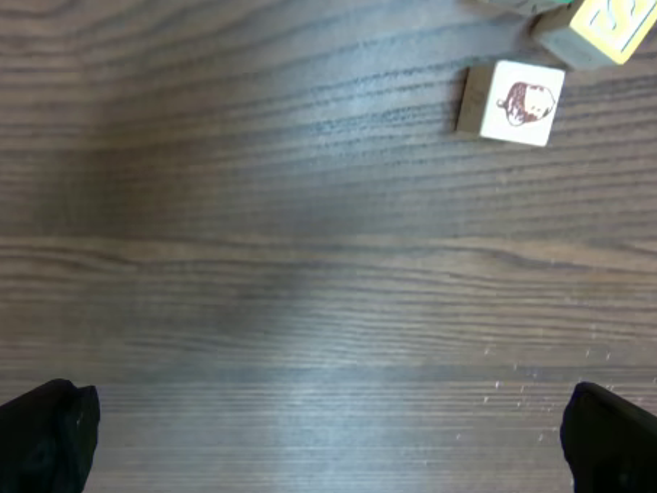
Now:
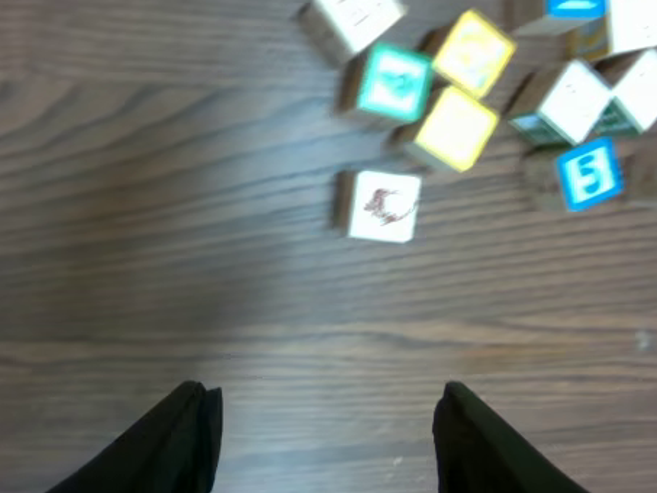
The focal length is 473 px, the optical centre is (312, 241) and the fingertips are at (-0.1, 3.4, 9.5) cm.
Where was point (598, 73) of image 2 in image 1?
out of view
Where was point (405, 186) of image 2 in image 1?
[548, 80]
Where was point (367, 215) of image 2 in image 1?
[501, 113]
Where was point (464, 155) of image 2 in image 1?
[622, 44]
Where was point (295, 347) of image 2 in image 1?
[402, 259]
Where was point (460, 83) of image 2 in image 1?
out of view
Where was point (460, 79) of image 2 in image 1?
out of view
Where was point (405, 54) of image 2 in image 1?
out of view
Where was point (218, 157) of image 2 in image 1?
[335, 46]
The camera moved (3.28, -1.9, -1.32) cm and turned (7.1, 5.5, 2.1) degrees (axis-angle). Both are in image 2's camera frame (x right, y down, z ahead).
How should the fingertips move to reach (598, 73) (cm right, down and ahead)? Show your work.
Same point in image 1: out of view, so can't triangulate
Depth by eye: about 25.4 cm
Right of the camera: about 15.6 cm
Down from the camera: about -9.2 cm
Offset = (right, down, depth) - fingertips = (15.6, -9.2, 25.4) - (-0.1, 3.4, 9.5) = (15.7, -12.6, 15.9) cm
If I closed now, would that point be between the fingertips? no
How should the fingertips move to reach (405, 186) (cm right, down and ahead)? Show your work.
Same point in image 1: (548, 80)
Lens distortion: small
Without the rotation = (548, 80) rotated by (-7.1, -5.5, -2.1) degrees = (482, 141)
Disparity in x = 482 - 405 = 77 px
Pixels from centre = 482 - 312 = 170 px
Depth = (focal length * move right - pixels from centre * move ahead) / disparity = (473 * 3.28 - 170 * (-1.32)) / 77 = (1551.44 - (-224.4)) / 77 = 1775.84 / 77 = 23.1 cm
Right of the camera = (x - centre x) * depth / focal length = (405 - 312) * 23.1 / 473 = 4.5 cm
Down from the camera = (y - centre y) * depth / focal length = (186 - 241) * 23.1 / 473 = -2.7 cm
Offset = (right, down, depth) - fingertips = (4.5, -2.7, 23.1) - (-0.1, 3.4, 9.5) = (4.6, -6.1, 13.6) cm
If I closed now, would that point be between the fingertips? no
